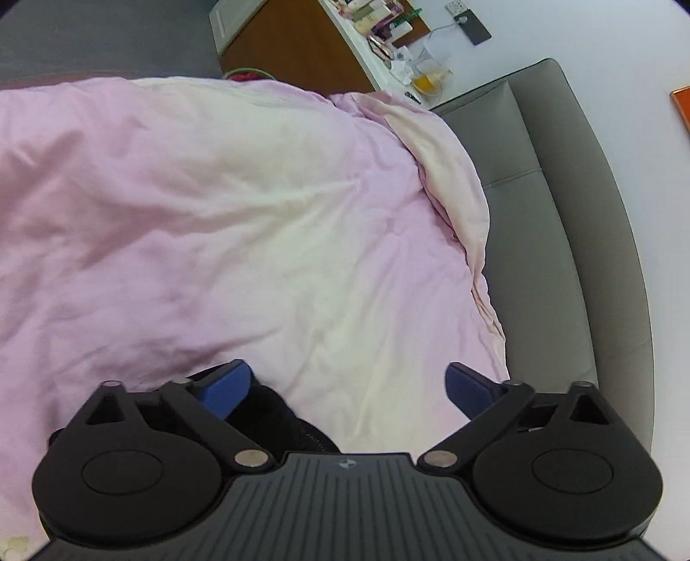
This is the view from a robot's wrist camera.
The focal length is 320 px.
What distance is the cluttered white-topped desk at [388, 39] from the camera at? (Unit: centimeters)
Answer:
Around 100.0 centimeters.
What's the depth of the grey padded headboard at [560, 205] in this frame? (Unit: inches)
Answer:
The grey padded headboard at [560, 205] sits about 34.2 inches away.
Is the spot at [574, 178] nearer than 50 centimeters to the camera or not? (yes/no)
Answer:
no
